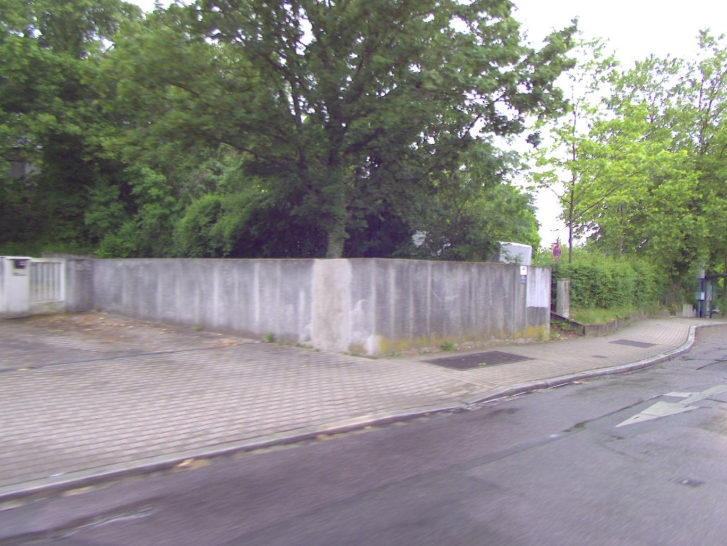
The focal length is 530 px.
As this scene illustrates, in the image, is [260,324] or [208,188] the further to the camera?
[208,188]

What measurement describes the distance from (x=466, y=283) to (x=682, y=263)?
88.7ft

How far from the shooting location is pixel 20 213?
3259cm

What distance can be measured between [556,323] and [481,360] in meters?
6.37

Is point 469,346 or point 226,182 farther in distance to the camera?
point 226,182

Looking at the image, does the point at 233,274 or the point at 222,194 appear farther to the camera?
the point at 222,194

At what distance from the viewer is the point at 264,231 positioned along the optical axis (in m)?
18.9

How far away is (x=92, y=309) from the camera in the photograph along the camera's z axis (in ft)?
39.0

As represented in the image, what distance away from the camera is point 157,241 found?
24.5 m

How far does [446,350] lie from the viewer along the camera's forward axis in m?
10.4

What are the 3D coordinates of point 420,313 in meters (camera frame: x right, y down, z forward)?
(1.09, 0.75, 10.20)

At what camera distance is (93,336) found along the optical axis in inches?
371

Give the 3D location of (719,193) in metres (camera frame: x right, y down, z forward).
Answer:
(18.96, -4.07, 28.57)

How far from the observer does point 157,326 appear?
10.8 meters

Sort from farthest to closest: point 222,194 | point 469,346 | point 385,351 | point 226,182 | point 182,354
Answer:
point 222,194, point 226,182, point 469,346, point 385,351, point 182,354

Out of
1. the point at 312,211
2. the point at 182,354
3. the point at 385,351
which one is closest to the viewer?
the point at 182,354

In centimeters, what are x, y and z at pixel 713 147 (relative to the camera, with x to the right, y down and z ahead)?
(2124, -729, 3257)

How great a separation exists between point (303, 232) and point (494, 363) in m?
10.8

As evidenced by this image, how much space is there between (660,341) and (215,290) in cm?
1123

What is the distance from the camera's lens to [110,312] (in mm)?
11730

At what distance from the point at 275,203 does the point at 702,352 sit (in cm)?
1240

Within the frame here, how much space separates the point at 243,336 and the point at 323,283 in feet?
6.66

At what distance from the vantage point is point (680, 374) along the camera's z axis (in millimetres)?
9717
